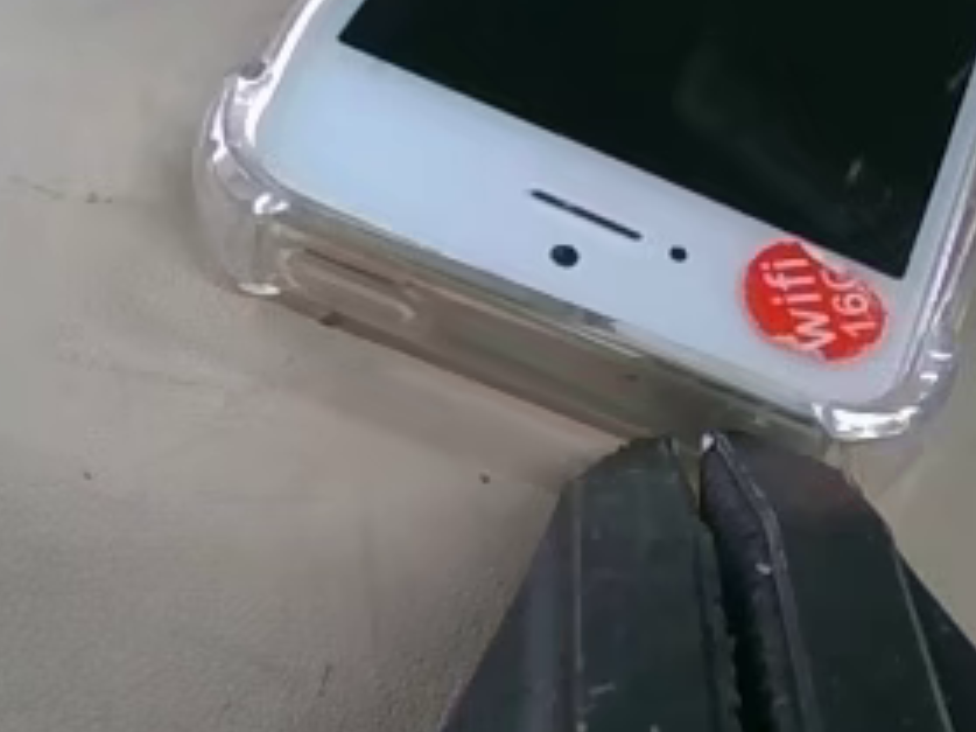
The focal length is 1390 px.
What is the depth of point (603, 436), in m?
0.110
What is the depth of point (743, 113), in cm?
11.5
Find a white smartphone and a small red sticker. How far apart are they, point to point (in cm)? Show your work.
White smartphone: pixel (655, 57), depth ≈ 11.6 cm
Small red sticker: pixel (813, 306), depth ≈ 10.6 cm
Difference across the image ≈ 2.5 cm
Depth difference = 11.6 - 10.6 = 1.0 cm
Total distance = √(difference across the image² + depth difference²) = √(2.5² + 1.0²) = 2.7 cm
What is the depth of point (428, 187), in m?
0.103
